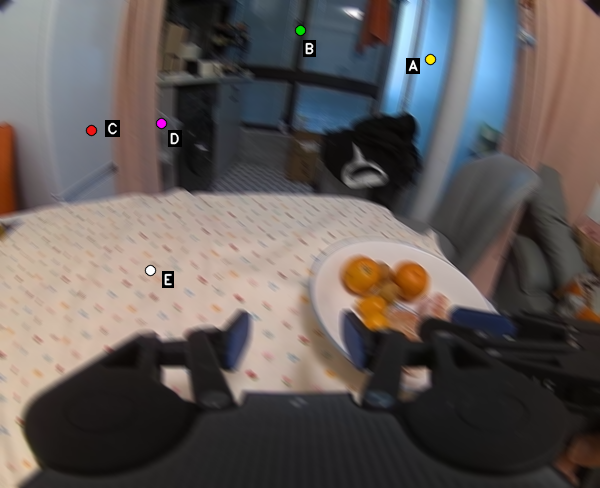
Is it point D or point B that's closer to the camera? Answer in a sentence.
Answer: Point D and point B differ in depth, and the closer of them is point D.
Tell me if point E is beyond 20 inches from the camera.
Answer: nope
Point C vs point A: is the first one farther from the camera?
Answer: nope
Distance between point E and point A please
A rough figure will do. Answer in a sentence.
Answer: The real-world distance between point E and point A is approximately 72 inches.
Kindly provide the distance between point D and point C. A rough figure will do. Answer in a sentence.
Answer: Between point D and point C, the distance is 19 inches.
